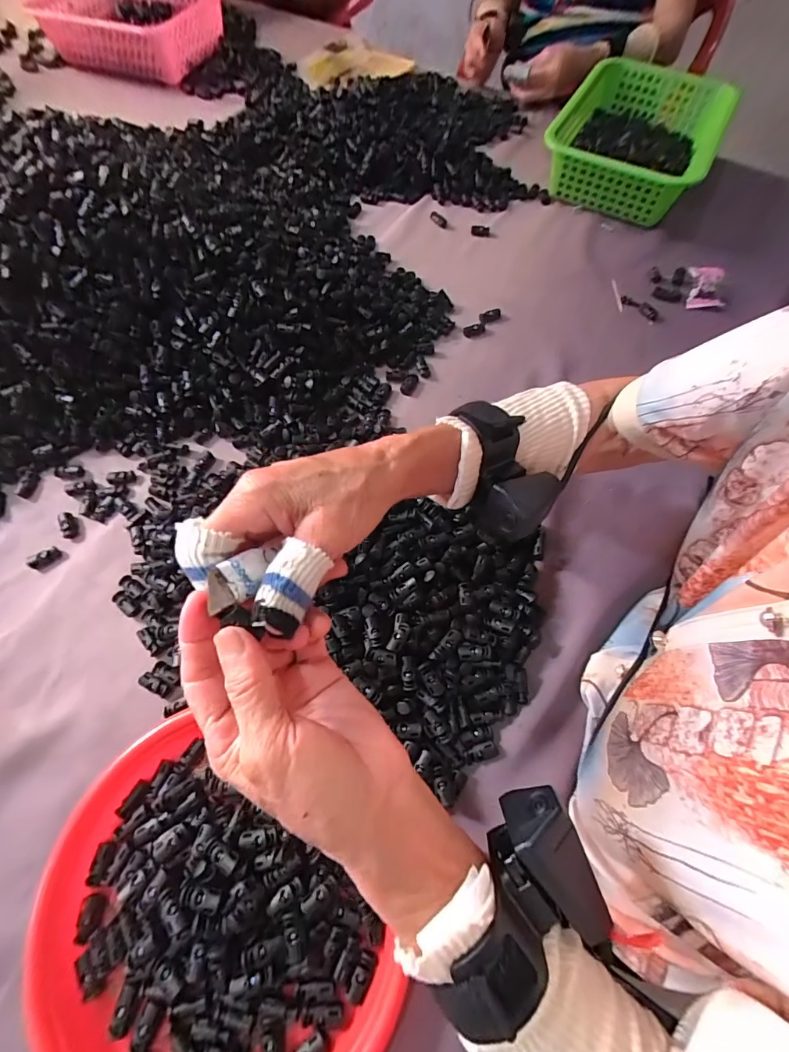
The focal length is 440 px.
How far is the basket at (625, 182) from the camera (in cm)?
68.7
